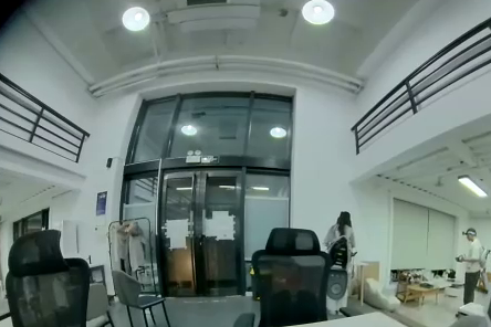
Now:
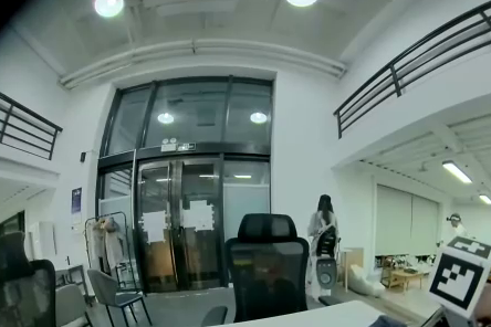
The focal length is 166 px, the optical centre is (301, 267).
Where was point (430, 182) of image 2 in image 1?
[446, 196]
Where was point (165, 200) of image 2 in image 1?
[187, 208]
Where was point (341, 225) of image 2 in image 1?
[358, 239]
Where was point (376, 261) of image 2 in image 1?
[392, 275]
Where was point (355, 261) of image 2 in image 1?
[371, 274]
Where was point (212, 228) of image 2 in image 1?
[233, 238]
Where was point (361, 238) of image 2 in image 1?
[377, 251]
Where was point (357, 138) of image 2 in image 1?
[375, 154]
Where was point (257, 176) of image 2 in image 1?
[274, 188]
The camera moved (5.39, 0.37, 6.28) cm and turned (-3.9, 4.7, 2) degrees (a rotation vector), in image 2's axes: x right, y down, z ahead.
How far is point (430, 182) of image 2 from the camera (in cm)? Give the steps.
Same point in image 1: (446, 196)
Lens distortion: too large to triangulate
Estimated depth ≈ 380.5 cm
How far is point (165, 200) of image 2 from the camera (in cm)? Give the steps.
Same point in image 1: (187, 208)
Lens distortion: too large to triangulate
Estimated depth ≈ 232.8 cm
